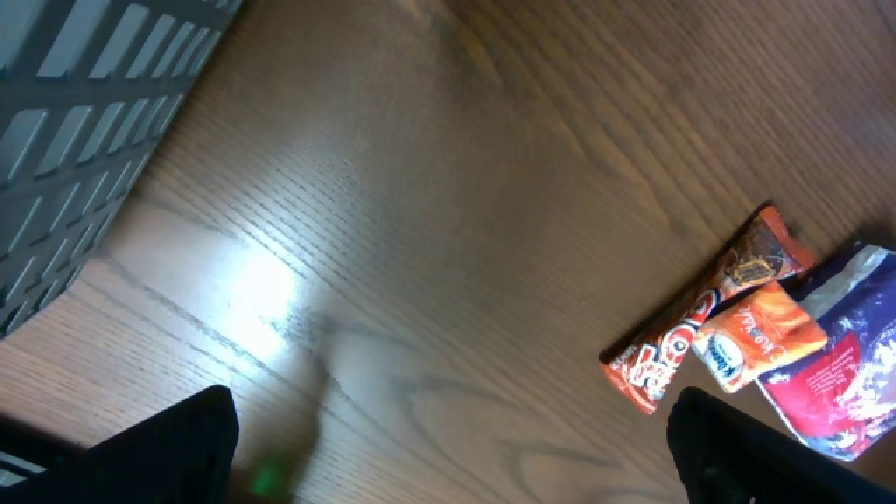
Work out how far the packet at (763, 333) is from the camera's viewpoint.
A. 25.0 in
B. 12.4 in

B. 12.4 in

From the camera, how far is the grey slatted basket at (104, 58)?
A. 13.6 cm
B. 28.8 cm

A. 13.6 cm

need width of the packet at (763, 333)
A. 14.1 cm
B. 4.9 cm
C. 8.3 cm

B. 4.9 cm

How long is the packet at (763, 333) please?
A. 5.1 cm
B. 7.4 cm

B. 7.4 cm

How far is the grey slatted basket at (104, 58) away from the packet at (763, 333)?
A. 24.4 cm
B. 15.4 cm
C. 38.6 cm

C. 38.6 cm

